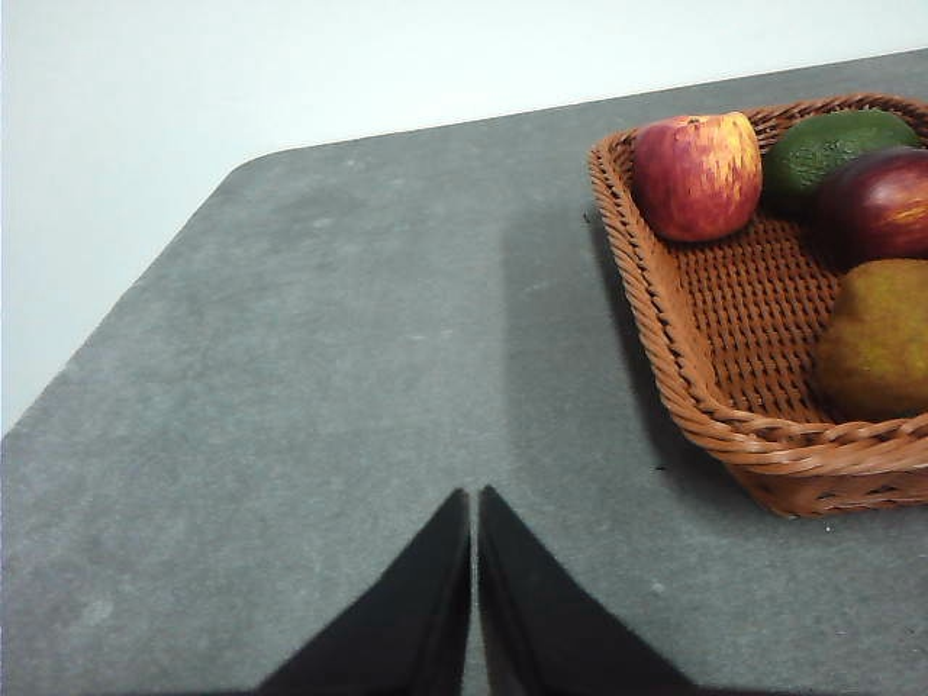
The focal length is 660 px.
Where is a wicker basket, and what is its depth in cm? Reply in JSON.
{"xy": [732, 311], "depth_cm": 33.2}
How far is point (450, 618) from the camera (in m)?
0.09
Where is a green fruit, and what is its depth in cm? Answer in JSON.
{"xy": [827, 141], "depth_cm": 36.4}
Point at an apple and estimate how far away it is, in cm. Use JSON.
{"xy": [698, 177], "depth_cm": 35.3}
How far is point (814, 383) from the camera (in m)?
0.28
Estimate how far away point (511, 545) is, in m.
0.10
